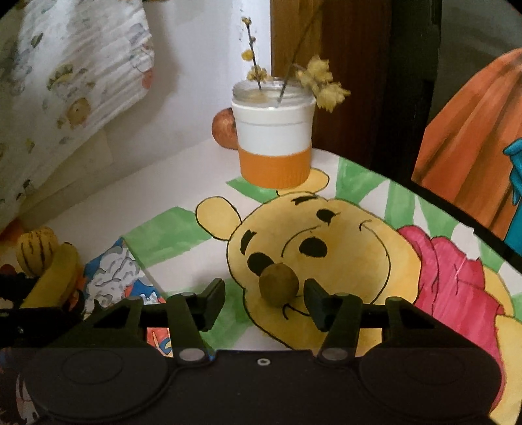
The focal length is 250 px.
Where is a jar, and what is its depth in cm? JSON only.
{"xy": [274, 131], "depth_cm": 20.9}
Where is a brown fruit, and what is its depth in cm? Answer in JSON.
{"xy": [223, 124], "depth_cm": 30.2}
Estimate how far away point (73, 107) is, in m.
0.179
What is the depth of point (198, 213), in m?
0.236
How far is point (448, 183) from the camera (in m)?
0.368
